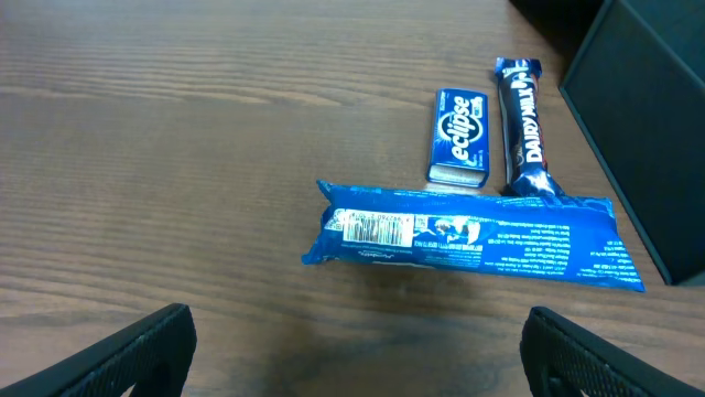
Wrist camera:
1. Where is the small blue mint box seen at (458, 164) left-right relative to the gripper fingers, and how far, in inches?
right by 2.7 in
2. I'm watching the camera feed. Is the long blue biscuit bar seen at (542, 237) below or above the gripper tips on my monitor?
above
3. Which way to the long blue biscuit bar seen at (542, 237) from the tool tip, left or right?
right
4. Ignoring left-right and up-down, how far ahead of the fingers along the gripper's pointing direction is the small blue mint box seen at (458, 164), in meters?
0.149 m
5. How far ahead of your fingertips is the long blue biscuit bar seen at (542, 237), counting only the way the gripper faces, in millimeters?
86 mm
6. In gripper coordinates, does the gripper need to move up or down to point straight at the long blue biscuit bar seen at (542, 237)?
down
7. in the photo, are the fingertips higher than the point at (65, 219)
no
